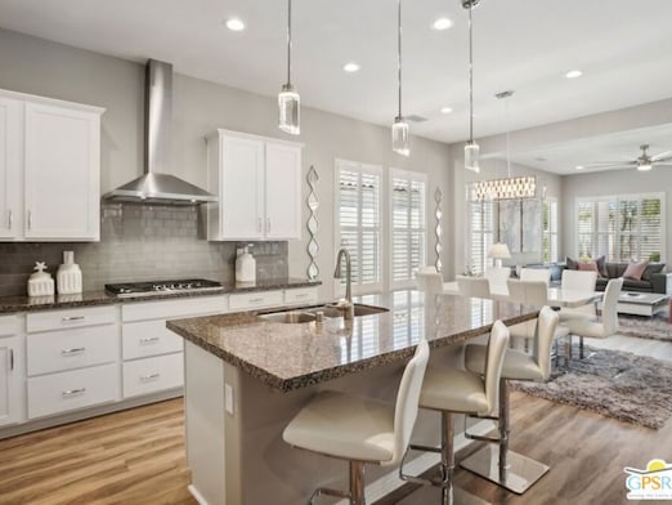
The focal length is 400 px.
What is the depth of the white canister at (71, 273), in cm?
328.1
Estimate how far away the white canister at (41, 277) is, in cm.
315.8
